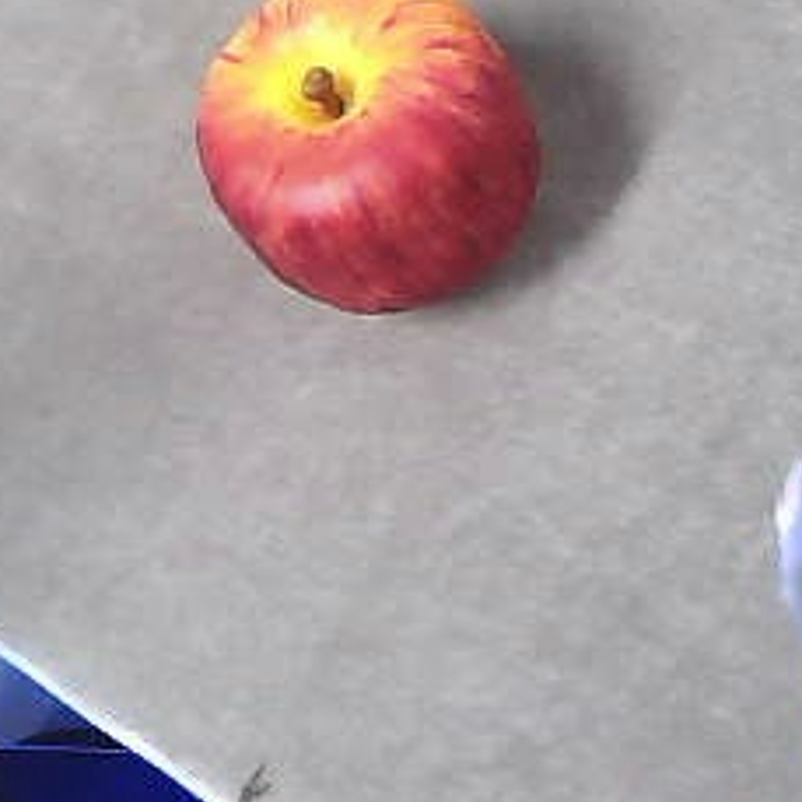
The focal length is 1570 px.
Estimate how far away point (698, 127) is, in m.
0.362
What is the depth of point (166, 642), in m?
0.353
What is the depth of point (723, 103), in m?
0.362
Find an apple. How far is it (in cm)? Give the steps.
Location: (369, 131)
Opposite edges: (260, 8), (484, 277)
Size in pixels = sqrt((484 - 260)**2 + (277 - 8)**2) = 350 px
Real size ~ 7.5 cm
Distance from the camera = focal length * real size / size in pixels = 1570 * 7.5 / 350 = 33.6 cm
